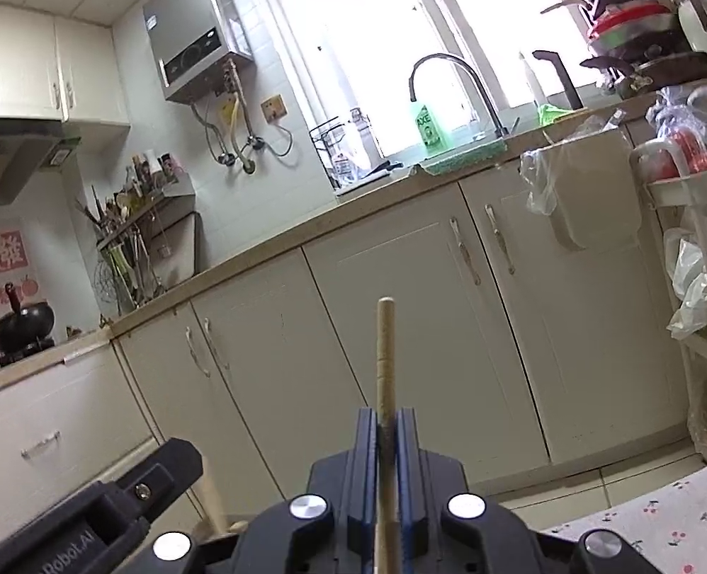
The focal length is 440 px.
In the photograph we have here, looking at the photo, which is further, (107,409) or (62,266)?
(62,266)

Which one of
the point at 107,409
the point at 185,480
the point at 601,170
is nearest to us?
the point at 185,480

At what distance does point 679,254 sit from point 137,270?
1777 mm

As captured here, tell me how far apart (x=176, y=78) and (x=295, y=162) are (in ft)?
1.963

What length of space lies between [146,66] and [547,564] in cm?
219.0

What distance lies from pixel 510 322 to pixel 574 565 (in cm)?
83.5

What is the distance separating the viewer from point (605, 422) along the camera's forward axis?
0.810m

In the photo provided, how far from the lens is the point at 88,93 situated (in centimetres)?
154.1

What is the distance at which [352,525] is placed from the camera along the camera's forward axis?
0.073 metres

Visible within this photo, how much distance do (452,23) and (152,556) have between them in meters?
1.695

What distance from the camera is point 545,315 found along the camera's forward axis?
0.812 meters

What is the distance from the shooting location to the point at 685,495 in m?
0.222

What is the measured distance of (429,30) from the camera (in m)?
1.412

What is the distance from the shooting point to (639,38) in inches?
31.80

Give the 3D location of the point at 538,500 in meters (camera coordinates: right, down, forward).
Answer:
(0.431, 0.503, 0.874)

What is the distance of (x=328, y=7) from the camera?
1.520 m

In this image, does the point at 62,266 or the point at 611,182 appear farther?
the point at 62,266

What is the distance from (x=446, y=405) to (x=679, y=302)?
54.6cm

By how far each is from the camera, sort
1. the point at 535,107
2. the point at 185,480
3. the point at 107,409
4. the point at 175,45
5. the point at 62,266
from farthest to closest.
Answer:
the point at 62,266
the point at 175,45
the point at 535,107
the point at 107,409
the point at 185,480

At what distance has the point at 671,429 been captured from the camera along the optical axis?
2.458 feet

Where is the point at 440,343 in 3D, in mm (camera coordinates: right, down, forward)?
(185, 120, 907)

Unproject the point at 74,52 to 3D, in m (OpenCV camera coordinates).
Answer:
(-1.300, -1.096, 1.482)

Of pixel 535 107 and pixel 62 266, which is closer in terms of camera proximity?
pixel 535 107
